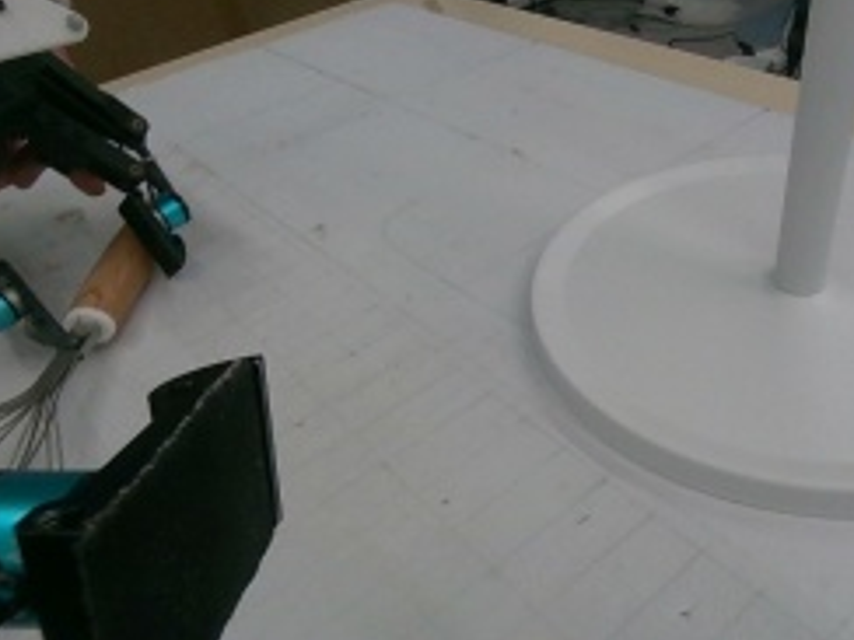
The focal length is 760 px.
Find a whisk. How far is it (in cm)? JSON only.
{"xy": [5, 438], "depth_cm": 29.0}
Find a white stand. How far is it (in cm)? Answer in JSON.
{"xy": [733, 375], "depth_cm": 25.6}
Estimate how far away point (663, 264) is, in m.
0.310
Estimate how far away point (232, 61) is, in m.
0.593
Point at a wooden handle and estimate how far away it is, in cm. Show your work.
Pixel: (120, 274)
Opposite edges: (88, 273), (135, 304)
Size in pixels = sqrt((135 - 88)^2 + (304 - 273)^2) = 56 px
True size ≈ 2.3 cm
Distance from the camera = focal length * true size / size in pixels = 760 * 2.3 / 56 = 31.2 cm
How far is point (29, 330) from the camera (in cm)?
31.4
